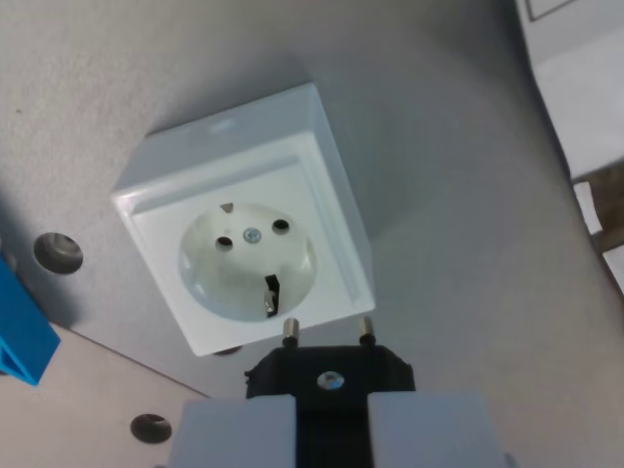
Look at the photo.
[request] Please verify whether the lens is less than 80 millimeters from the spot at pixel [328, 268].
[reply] No.
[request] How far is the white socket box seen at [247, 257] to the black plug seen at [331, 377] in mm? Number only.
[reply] 89
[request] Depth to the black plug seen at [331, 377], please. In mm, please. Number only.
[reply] 119
